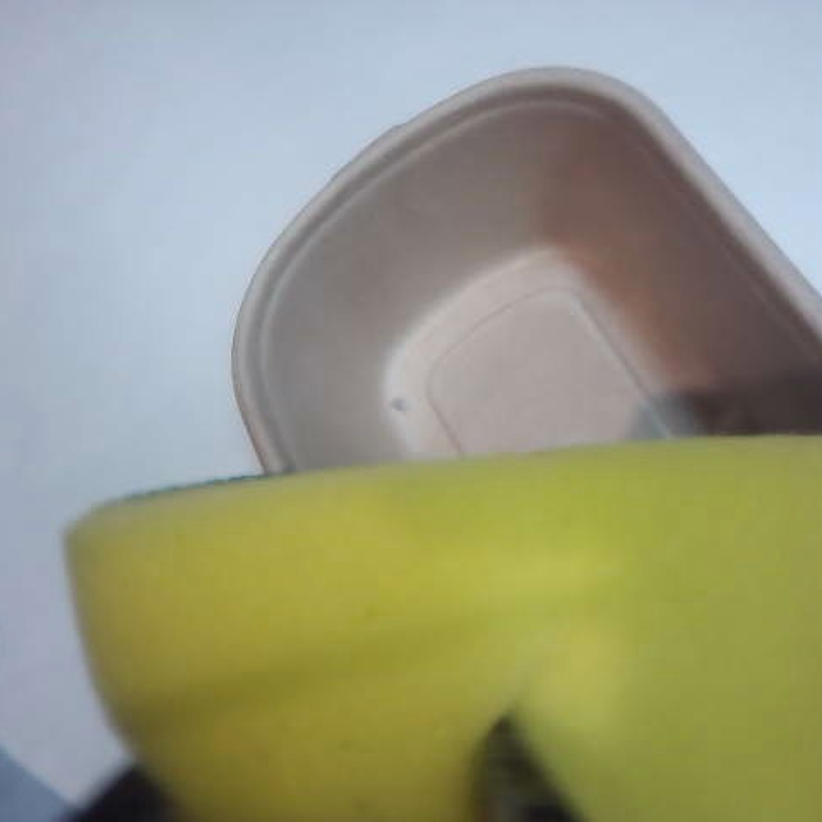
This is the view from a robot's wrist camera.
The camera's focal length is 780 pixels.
Prompt: in gripper frame, up/down to the empty lunch box @ 372,223 (m)? A rough figure will do. Positive means down.
Response: -0.02

Prompt: Tell me the along-axis distance from the gripper's tips to the empty lunch box @ 372,223. Give it in m. A rough figure will do.
Response: 0.13

